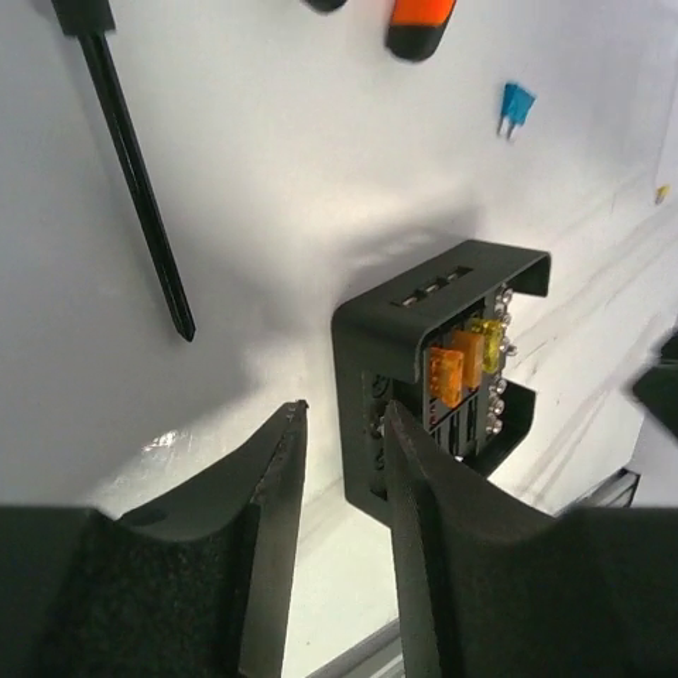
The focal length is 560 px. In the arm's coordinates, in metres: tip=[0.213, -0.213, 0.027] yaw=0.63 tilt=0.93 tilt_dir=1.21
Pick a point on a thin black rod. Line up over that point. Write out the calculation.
Thin black rod: at (100, 67)
Spot straight below the gripper: (278, 387)
Error right in the picture ≈ -0.042 m
Error up in the picture ≈ 0.081 m
Picture right, in the arm's axes = (cos(yaw), sin(yaw)) = (cos(0.63), sin(0.63)) = (0.808, 0.589)
Picture up, in the arm's axes = (-sin(yaw), cos(yaw)) = (-0.589, 0.808)
Move = error right × picture right + error up × picture up = -0.042 × (0.808, 0.589) + 0.081 × (-0.589, 0.808) = (-0.082, 0.041) m
Target = tip + move = (0.213, -0.213) + (-0.082, 0.041) = (0.131, -0.172) m
Distance to move = √((-0.082)² + 0.041²) = 0.092 m
Lined up already (within 0.02 m)? 0.092 ≥ 0.02, so no
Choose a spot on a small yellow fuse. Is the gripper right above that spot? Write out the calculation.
Small yellow fuse: at (490, 328)
Spot straight below the gripper: (278, 387)
Error right in the picture ≈ 0.069 m
Error up in the picture ≈ 0.005 m
Picture right, in the arm's axes = (cos(yaw), sin(yaw)) = (cos(0.63), sin(0.63)) = (0.808, 0.589)
Picture up, in the arm's axes = (-sin(yaw), cos(yaw)) = (-0.589, 0.808)
Move = error right × picture right + error up × picture up = 0.069 × (0.808, 0.589) + 0.005 × (-0.589, 0.808) = (0.053, 0.045) m
Target = tip + move = (0.213, -0.213) + (0.053, 0.045) = (0.266, -0.168) m
Distance to move = √(0.053² + 0.045²) = 0.070 m
Lined up (within 0.02 m)? 0.070 ≥ 0.02, so no
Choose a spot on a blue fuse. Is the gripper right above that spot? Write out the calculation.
Blue fuse: at (519, 99)
Spot straight below the gripper: (278, 387)
Error right in the picture ≈ 0.123 m
Error up in the picture ≈ 0.076 m
Picture right, in the arm's axes = (cos(yaw), sin(yaw)) = (cos(0.63), sin(0.63)) = (0.808, 0.589)
Picture up, in the arm's axes = (-sin(yaw), cos(yaw)) = (-0.589, 0.808)
Move = error right × picture right + error up × picture up = 0.123 × (0.808, 0.589) + 0.076 × (-0.589, 0.808) = (0.055, 0.134) m
Target = tip + move = (0.213, -0.213) + (0.055, 0.134) = (0.268, -0.079) m
Distance to move = √(0.055² + 0.134²) = 0.145 m
Lined up (within 0.02 m)? 0.145 ≥ 0.02, so no
